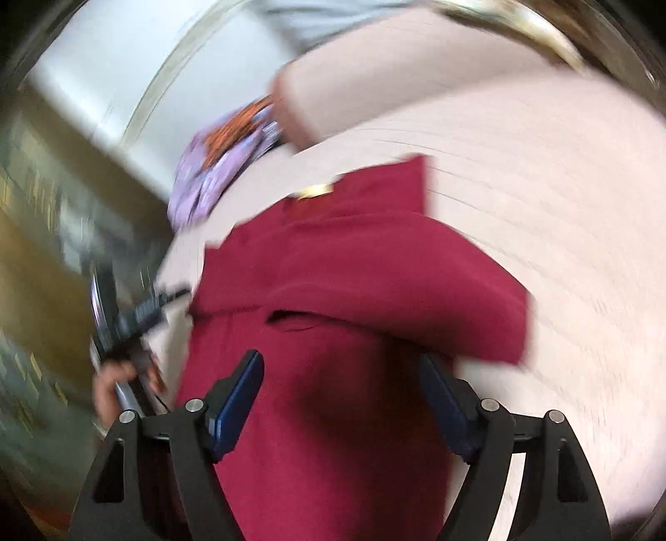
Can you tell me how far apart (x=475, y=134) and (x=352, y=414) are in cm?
33.5

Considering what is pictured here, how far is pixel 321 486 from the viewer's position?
13.6 centimetres

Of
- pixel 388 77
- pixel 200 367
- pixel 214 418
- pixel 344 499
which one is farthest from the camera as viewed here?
pixel 388 77

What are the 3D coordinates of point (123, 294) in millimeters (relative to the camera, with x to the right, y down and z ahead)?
(-933, 36, 835)

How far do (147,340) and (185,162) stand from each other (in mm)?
638

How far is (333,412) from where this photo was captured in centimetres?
16.8

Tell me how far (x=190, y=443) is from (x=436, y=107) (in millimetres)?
493

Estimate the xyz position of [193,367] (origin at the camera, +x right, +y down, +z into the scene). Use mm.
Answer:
(-187, 106, 284)

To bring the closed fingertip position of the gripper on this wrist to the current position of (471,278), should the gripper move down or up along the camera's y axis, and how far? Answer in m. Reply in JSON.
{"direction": "up", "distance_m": 0.041}

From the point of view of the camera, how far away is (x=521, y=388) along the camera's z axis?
0.115 m

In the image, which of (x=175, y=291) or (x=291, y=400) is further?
(x=175, y=291)

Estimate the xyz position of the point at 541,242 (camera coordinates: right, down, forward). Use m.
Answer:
(0.158, -0.034, 0.151)

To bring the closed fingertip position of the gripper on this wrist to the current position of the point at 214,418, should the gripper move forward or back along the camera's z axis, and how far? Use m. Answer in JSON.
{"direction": "back", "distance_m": 0.063}

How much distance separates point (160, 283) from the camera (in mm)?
654

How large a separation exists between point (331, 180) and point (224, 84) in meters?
0.747

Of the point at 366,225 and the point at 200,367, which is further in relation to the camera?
the point at 200,367

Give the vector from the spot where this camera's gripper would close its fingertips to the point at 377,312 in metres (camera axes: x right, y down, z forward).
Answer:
(0.025, -0.019, 0.035)

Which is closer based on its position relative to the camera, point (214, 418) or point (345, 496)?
point (214, 418)

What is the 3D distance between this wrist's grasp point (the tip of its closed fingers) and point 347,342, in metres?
0.066

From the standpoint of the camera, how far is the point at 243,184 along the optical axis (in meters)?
0.588

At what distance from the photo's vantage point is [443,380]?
0.280ft

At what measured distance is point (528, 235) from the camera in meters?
0.161

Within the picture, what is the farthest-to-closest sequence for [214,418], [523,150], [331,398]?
[523,150] > [331,398] > [214,418]

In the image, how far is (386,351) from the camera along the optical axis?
0.174 meters

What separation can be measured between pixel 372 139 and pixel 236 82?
676 mm

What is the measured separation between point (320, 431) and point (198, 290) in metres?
0.295

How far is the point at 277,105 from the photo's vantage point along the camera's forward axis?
1.642 feet
